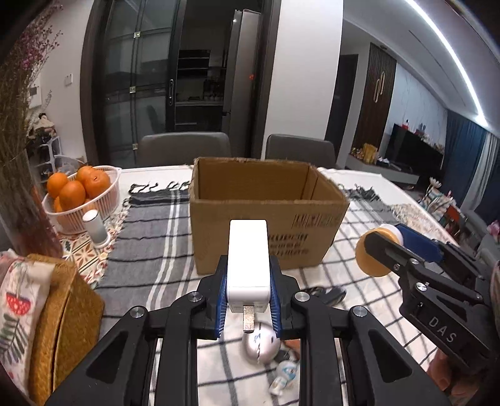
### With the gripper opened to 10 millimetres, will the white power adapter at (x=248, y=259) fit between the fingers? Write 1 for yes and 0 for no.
0

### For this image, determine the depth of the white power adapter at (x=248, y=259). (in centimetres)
Around 10 centimetres.

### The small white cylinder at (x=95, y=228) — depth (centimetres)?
Around 29 centimetres.

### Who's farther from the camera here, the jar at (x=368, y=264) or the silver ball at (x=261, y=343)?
The silver ball.

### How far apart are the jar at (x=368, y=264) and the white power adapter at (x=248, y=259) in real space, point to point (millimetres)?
Around 103 millimetres.

